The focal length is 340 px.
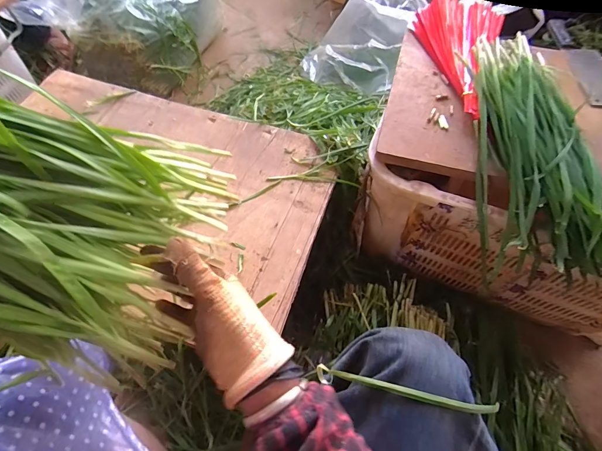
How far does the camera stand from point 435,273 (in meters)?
0.742

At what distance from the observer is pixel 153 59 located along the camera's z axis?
3.386ft

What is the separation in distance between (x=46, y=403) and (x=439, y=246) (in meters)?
0.630

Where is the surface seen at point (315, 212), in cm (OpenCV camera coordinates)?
(2.6, -2.5, 63.1)

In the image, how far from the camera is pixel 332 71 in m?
1.102

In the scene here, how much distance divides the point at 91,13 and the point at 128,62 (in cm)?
14.8

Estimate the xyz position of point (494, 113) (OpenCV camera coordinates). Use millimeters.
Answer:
(299, -175, 540)

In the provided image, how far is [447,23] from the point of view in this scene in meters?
0.686

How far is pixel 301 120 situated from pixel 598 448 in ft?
2.867

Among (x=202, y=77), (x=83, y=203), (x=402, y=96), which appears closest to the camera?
(x=83, y=203)

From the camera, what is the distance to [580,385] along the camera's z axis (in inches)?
26.78

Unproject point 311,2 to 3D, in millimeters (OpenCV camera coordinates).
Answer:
(44, -969, 1490)

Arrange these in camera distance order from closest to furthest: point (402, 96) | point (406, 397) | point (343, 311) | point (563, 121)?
1. point (406, 397)
2. point (563, 121)
3. point (402, 96)
4. point (343, 311)

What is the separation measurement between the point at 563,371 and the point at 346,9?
1.136 metres

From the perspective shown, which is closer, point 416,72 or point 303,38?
point 416,72

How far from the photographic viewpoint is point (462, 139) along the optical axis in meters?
0.569

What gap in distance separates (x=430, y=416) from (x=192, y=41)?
46.91 inches

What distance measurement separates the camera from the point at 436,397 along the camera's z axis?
0.331 meters

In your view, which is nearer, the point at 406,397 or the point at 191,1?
the point at 406,397

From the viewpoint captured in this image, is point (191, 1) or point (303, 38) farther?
point (303, 38)

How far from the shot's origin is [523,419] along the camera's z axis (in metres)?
0.581

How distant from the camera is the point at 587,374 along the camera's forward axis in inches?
26.60
